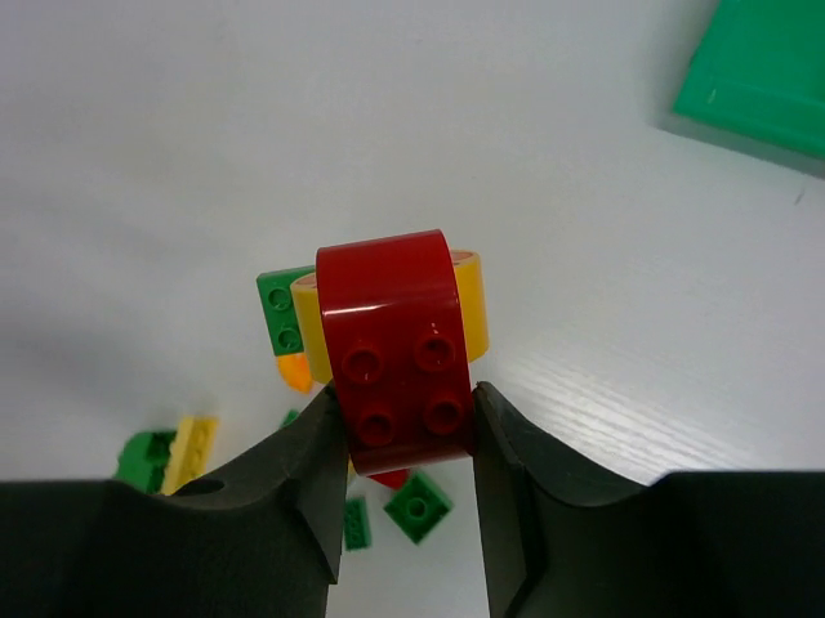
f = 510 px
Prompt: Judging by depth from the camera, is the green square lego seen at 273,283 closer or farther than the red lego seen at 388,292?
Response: Farther.

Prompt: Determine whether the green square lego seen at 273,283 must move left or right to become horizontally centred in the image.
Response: Right.

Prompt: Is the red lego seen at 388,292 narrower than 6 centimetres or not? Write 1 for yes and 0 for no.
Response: 1

